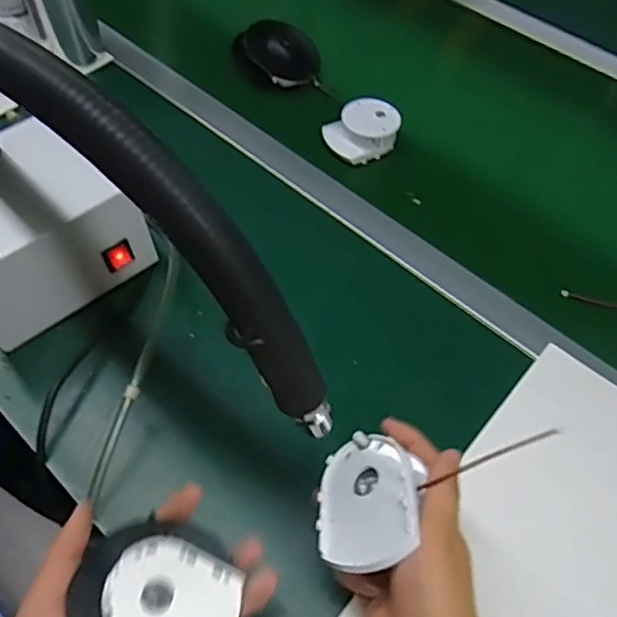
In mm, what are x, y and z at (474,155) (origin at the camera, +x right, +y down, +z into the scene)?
(284, -261, 1045)

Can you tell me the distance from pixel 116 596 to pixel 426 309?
1.516ft

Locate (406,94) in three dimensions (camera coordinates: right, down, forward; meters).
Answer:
(0.168, -0.365, 1.042)

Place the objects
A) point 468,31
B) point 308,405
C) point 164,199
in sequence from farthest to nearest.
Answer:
point 468,31 → point 308,405 → point 164,199

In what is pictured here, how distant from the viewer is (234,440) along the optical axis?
1.720ft

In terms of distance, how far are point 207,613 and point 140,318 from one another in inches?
11.15

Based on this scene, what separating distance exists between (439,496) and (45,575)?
22.9 cm

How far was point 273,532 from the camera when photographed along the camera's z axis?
51.2 centimetres

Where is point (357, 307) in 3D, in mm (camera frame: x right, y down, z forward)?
(59, -2, 731)

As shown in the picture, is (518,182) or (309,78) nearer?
(309,78)

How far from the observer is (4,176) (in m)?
0.495

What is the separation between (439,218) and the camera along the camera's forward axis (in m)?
1.092

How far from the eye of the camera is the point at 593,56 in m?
0.911

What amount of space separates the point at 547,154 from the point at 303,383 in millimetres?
819

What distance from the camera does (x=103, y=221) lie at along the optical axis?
50.1 centimetres

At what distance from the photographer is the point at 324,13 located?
1.054 metres

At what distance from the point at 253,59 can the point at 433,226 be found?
1.625 ft

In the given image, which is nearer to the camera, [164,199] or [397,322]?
[164,199]

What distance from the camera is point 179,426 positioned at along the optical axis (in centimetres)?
51.6

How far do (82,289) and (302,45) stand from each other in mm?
404

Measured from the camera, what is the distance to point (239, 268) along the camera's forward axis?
290 mm

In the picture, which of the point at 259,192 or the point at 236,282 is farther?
the point at 259,192

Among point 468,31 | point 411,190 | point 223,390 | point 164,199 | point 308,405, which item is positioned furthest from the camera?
point 411,190
